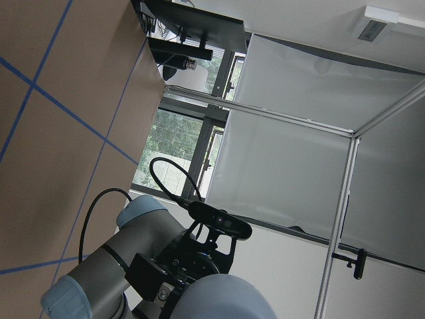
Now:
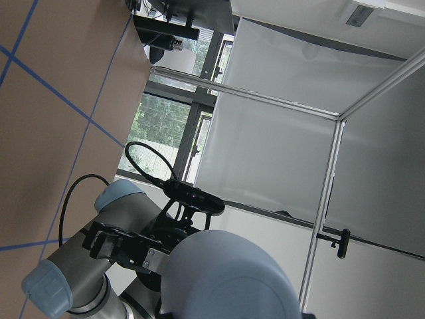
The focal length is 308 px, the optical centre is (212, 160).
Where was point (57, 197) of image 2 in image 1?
[72, 217]
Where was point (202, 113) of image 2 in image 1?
[214, 127]
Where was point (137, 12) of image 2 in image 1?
[152, 34]
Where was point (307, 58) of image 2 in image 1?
[320, 73]
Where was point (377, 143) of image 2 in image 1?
[392, 157]
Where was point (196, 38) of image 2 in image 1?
[210, 59]
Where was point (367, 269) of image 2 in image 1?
[385, 288]
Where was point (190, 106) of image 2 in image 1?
[203, 120]
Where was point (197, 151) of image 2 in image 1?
[209, 165]
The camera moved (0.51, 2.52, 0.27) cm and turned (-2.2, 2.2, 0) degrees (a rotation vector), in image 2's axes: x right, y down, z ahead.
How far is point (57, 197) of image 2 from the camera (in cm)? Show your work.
Match in image 1: (72, 217)
Lens distortion: small
With the camera's turn undone = (72, 217) rotated by (2.2, -2.2, 0) degrees = (58, 206)
Parallax in y = 206 - 197 = 9 px, too small to triangulate
Depth ≈ 93.1 cm
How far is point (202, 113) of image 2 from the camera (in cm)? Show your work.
Match in image 1: (214, 127)
Lens distortion: small
With the camera's turn undone = (214, 127) rotated by (2.2, -2.2, 0) degrees = (202, 115)
Parallax in y = 115 - 113 = 2 px, too small to triangulate
Depth ≈ 304.2 cm
